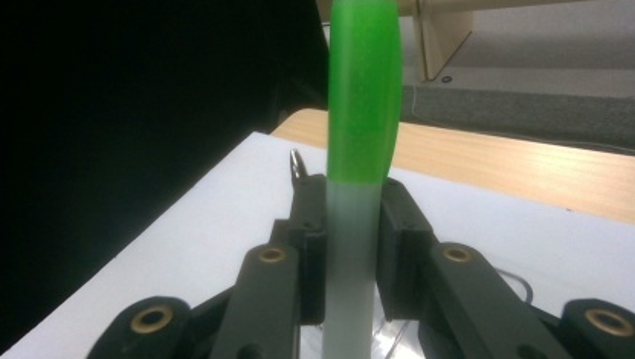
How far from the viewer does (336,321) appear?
0.09 metres

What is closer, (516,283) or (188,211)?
(516,283)

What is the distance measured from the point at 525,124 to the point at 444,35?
65.2cm

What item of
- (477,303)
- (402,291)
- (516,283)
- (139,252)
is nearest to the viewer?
(477,303)

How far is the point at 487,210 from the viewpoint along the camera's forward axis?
0.929ft

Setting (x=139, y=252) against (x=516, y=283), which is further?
(x=139, y=252)

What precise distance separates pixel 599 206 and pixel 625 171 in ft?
0.16

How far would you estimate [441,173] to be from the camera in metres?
0.36

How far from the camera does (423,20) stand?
4.844 ft

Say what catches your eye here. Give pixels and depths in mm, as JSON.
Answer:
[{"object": "smooth marker", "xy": [359, 179], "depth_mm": 78}]

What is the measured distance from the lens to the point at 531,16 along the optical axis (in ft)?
6.07

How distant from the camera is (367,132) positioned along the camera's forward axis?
75mm

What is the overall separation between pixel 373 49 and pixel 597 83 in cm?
171.2

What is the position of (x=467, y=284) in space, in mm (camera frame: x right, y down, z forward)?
(28, 19, 61)

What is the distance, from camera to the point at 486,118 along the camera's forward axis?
1381mm

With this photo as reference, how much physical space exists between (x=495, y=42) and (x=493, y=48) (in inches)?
2.62

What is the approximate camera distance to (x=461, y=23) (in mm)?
1771

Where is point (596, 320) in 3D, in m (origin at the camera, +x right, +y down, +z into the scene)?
(0.047, 0.024, 0.056)
